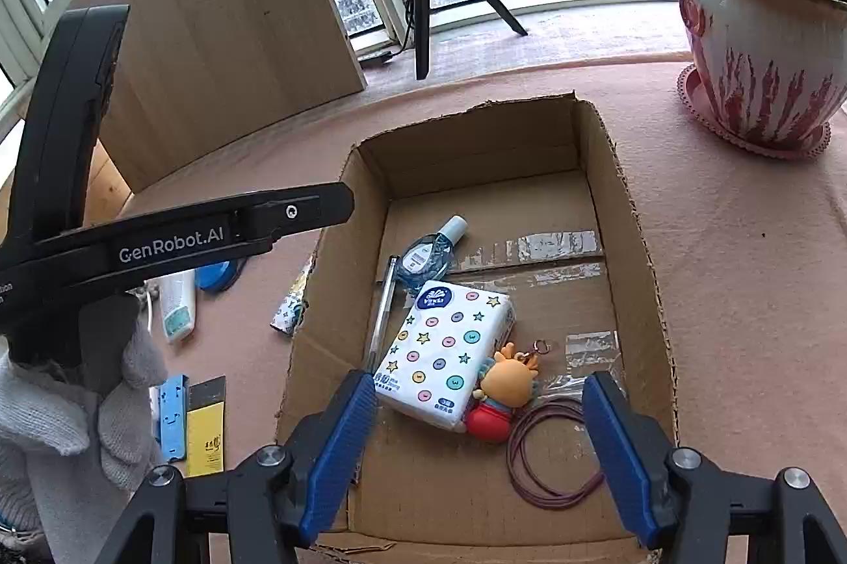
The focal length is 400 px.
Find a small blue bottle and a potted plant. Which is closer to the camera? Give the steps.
Small blue bottle: at (426, 260), depth: about 24.5 cm
Potted plant: at (776, 20), depth: about 15.2 cm
Compare the depths: 15.2 < 24.5
Closer to the camera: potted plant
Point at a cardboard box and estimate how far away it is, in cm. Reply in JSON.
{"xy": [534, 179], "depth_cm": 28.7}
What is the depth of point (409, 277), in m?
0.24
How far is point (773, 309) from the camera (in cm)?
19.4
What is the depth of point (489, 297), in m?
0.21
